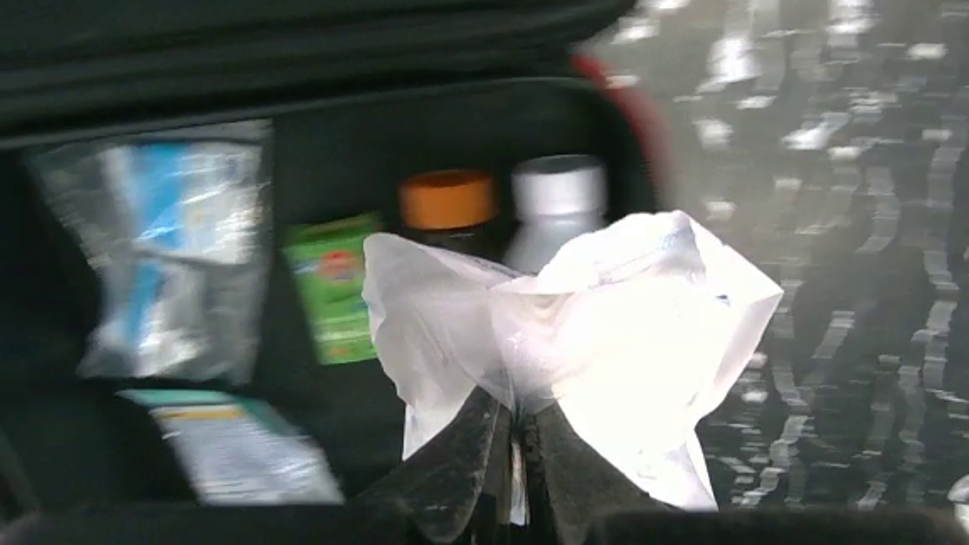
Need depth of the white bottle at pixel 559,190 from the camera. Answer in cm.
24.3 cm
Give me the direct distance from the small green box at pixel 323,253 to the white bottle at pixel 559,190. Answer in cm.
9.8 cm
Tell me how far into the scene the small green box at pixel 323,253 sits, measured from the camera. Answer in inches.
10.4 in
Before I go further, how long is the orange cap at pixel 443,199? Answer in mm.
35 mm
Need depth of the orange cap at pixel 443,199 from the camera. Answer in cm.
24.5 cm
